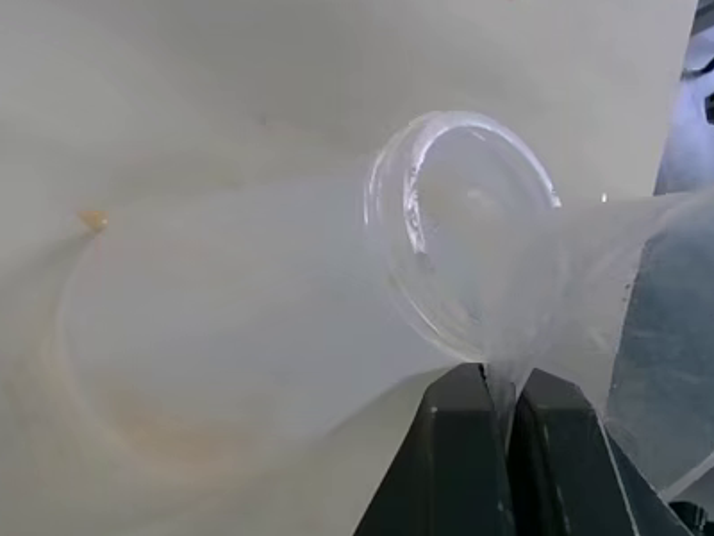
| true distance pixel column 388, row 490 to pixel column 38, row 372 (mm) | 149 |
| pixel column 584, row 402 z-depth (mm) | 76 |
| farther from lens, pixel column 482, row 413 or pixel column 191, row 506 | pixel column 191, row 506 |
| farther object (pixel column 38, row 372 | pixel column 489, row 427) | pixel column 38, row 372 |
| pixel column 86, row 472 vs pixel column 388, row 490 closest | pixel column 388, row 490 |
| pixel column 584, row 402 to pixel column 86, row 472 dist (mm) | 155 |
